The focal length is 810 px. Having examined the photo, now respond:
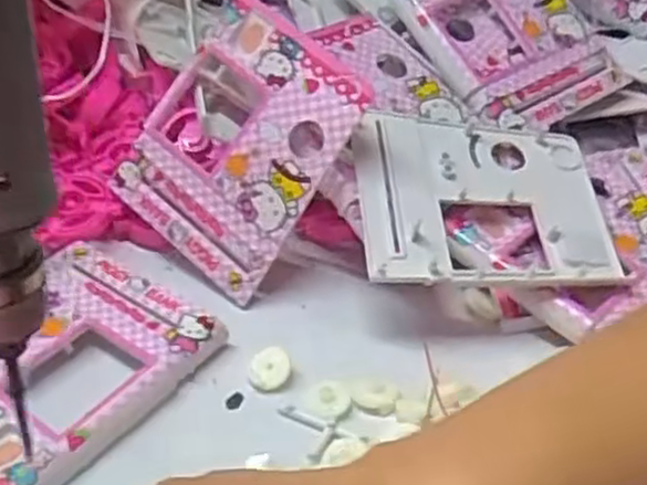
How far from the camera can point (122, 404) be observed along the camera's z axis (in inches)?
14.93

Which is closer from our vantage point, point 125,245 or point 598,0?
point 125,245

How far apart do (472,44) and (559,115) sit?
7.3 cm

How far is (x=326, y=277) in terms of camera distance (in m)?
0.483

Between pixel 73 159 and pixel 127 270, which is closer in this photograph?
pixel 127 270

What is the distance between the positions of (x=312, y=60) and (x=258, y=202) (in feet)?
0.277

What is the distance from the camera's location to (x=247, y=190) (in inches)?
18.02

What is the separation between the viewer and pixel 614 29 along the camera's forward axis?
61.0 centimetres

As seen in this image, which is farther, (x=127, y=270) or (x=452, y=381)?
(x=127, y=270)

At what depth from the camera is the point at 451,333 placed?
0.452 m

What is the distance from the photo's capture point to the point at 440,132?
49.0 cm

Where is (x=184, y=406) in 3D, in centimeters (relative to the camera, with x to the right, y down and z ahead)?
(-6.9, 8.1, 40.3)

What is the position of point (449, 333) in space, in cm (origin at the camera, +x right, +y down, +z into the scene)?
(6.9, 5.0, 45.2)

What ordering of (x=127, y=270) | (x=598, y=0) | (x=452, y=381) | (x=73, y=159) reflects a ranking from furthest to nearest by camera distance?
(x=598, y=0) > (x=73, y=159) > (x=127, y=270) > (x=452, y=381)

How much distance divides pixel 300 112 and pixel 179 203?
91 millimetres

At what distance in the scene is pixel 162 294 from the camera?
1.452 feet

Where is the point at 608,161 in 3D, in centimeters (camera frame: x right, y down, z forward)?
(18.5, -5.2, 53.5)

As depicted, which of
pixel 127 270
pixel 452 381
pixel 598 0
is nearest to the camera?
pixel 452 381

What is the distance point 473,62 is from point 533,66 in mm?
39

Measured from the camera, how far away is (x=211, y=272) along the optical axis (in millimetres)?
466

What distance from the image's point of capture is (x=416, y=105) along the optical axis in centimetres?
49.7

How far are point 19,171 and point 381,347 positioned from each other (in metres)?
0.297

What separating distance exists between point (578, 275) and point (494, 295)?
0.046m
